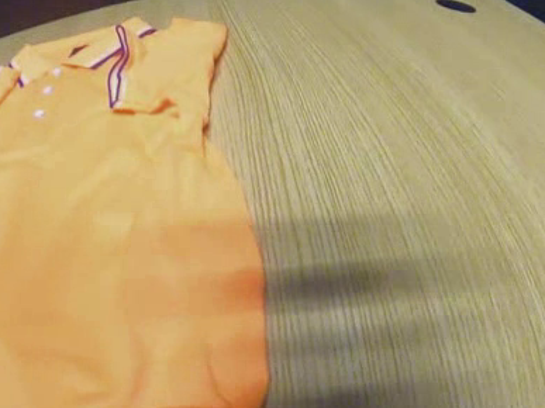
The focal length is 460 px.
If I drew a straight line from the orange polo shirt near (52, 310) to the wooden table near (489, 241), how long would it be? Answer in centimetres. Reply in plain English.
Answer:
A straight line from the orange polo shirt near (52, 310) to the wooden table near (489, 241) would be 23.0 centimeters long.
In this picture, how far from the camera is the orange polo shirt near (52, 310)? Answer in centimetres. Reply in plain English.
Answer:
Measured from the camera, the orange polo shirt near (52, 310) is 19.4 centimeters away.
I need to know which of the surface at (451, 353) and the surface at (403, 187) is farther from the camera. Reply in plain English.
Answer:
Of the surface at (451, 353) and the surface at (403, 187), the more distant from the viewpoint is the surface at (403, 187).
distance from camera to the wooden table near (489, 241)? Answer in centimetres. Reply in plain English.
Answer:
From where the picture was taken, the wooden table near (489, 241) is about 22.3 centimeters away.
